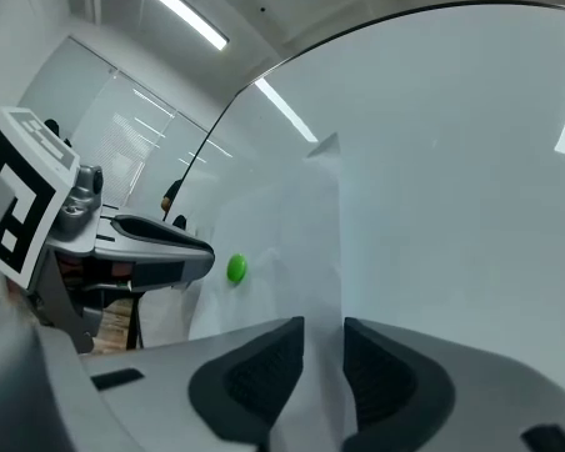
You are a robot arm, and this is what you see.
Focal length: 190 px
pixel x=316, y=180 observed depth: 17 cm.
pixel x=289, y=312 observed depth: 14 cm.
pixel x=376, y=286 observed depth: 10 cm.
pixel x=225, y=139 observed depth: 47 cm.
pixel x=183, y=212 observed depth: 48 cm.
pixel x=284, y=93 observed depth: 33 cm.
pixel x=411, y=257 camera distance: 9 cm.
